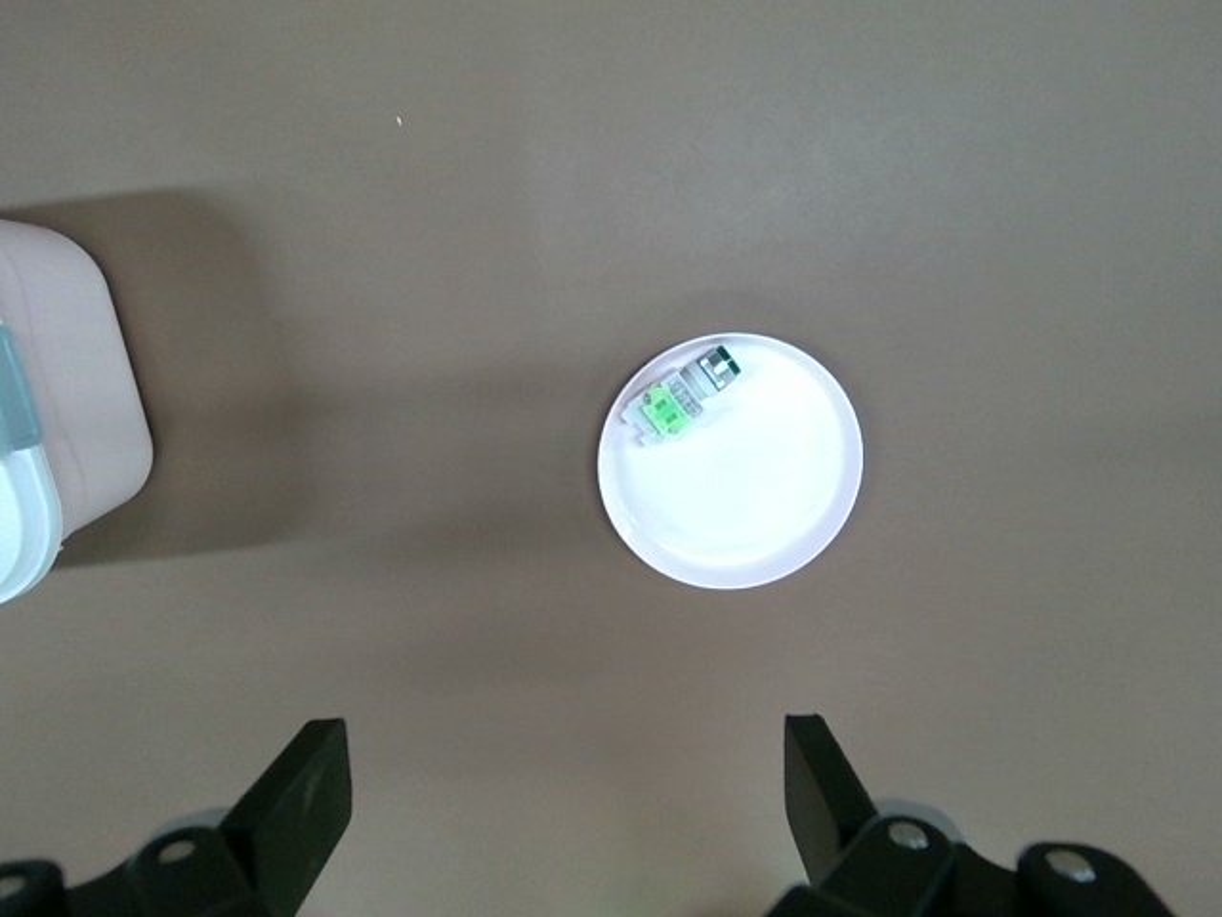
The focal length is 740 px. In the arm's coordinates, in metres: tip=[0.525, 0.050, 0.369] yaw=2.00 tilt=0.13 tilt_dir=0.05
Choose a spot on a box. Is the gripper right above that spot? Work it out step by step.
Box: pixel (60, 421)
Where the gripper would land: (619, 425)
Gap right in the picture ≈ -0.323 m
Gap up in the picture ≈ 0.022 m
Picture right, in the arm's axes = (cos(yaw), sin(yaw)) = (cos(2.00), sin(2.00)) = (-0.416, 0.909)
Picture up, in the arm's axes = (-sin(yaw), cos(yaw)) = (-0.909, -0.416)
Move = gap right × picture right + gap up × picture up = -0.323 × (-0.416, 0.909) + 0.022 × (-0.909, -0.416) = (0.114, -0.303) m
Target = tip + move = (0.525, 0.050) + (0.114, -0.303) = (0.639, -0.253) m
Distance to move = √(0.114² + (-0.303)²) = 0.324 m
Lined up (within 0.02 m)? 0.324 ≥ 0.02, so no
